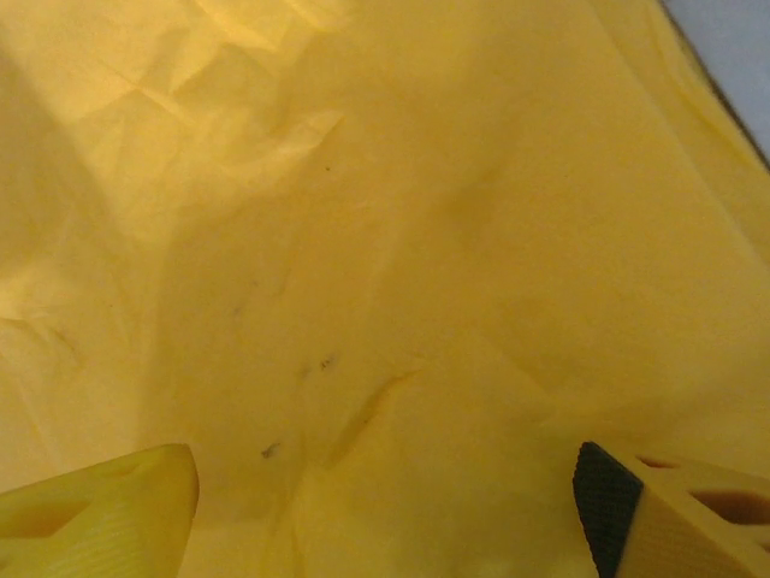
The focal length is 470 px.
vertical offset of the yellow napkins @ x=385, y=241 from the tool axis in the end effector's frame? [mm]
39 up
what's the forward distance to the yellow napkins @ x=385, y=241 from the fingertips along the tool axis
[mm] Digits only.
23
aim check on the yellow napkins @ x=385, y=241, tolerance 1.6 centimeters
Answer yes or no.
No.
